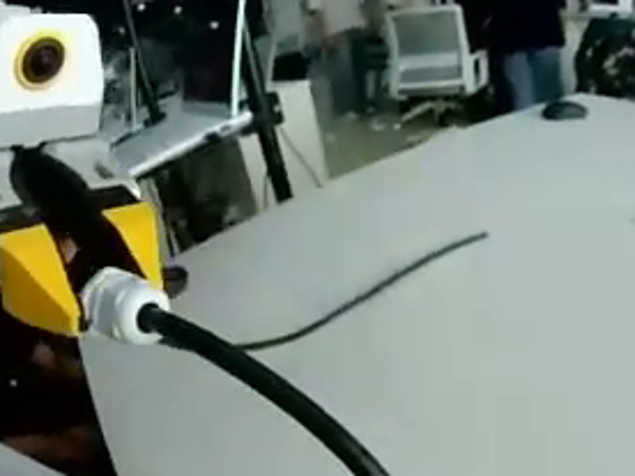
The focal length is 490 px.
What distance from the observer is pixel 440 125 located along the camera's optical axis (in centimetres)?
352.9

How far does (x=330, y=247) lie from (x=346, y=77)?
13.101 ft

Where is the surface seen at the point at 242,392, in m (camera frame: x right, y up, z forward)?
(-0.065, -0.124, 0.386)

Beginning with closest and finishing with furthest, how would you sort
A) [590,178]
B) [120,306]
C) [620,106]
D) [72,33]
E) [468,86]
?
[120,306] < [72,33] < [590,178] < [620,106] < [468,86]

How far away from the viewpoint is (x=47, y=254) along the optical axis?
0.453ft

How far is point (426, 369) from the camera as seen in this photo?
1.164 ft

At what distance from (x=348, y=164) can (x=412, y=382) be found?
3.079 m

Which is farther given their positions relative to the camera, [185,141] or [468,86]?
[468,86]

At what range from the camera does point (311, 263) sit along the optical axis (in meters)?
0.555

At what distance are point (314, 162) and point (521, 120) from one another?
1436 mm

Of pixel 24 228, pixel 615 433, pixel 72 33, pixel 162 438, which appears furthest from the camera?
pixel 162 438

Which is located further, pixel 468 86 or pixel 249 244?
pixel 468 86

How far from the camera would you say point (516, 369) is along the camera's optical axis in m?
0.328

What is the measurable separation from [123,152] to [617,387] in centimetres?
75.5

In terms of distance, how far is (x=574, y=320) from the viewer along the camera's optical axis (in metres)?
0.358

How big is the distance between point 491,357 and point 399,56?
110.66 inches

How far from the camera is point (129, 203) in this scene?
179 millimetres

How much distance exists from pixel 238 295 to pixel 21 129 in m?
0.366

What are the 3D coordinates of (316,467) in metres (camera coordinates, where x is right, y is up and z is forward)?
(-0.005, -0.150, 0.297)

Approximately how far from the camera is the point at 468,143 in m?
0.835

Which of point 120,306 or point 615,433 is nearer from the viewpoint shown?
point 120,306

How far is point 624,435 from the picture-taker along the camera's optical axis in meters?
0.246

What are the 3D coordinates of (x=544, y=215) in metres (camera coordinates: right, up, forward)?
(0.266, 0.034, 0.536)
